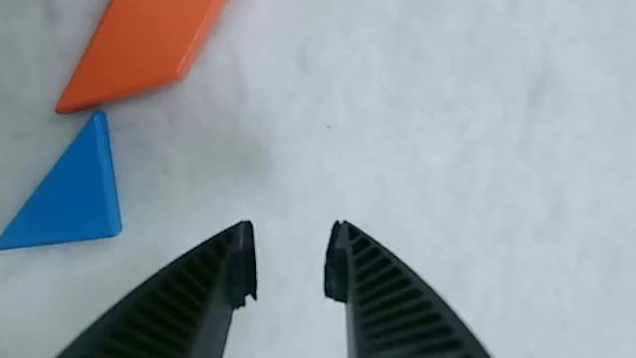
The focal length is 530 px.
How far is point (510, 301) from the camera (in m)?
0.166
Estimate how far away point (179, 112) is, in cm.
15.3
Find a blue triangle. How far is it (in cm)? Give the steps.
Pixel: (73, 199)
Endpoints: (44, 178), (118, 234)
Apparent size = √((118 − 44)² + (234 − 178)²) = 93 px
Real size ≈ 2.6 cm
Distance from the camera = focal length × real size / apparent size = 530 × 2.6 / 93 = 14.8 cm
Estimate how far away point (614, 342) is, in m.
0.171
